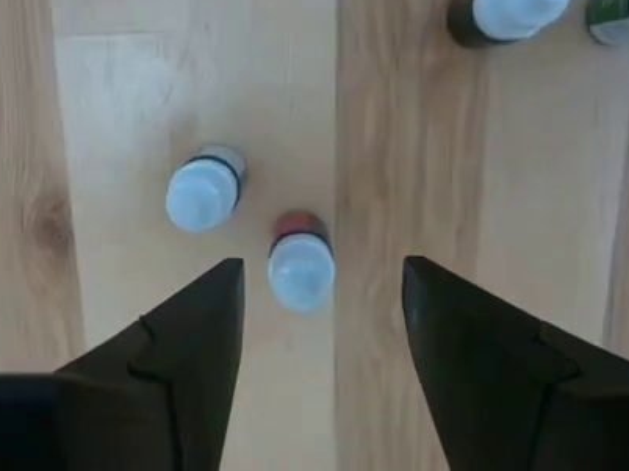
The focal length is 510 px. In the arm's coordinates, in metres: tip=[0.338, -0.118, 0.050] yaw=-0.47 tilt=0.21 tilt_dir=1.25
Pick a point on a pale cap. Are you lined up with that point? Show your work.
Pale cap: pixel (301, 263)
Where the gripper would land: (322, 258)
Offset right in the image ≈ -0.005 m
Offset up in the image ≈ -0.001 m
Image right, in the arm's axes = (cos(yaw), sin(yaw)) = (cos(-0.47), sin(-0.47)) = (0.892, -0.453)
Image up, in the arm's axes = (-sin(yaw), cos(yaw)) = (0.453, 0.892)
Move = offset right * image right + offset up * image up = -0.005 * (0.892, -0.453) + (-0.001) * (0.453, 0.892) = (-0.005, 0.001) m
Goal = tip + move = (0.338, -0.118) + (-0.005, 0.001) = (0.333, -0.117) m
Length of the move = sqrt((-0.005)^2 + 0.001^2) = 0.005 m
Lined up (within 0.02 m)? 0.005 < 0.02, so yes
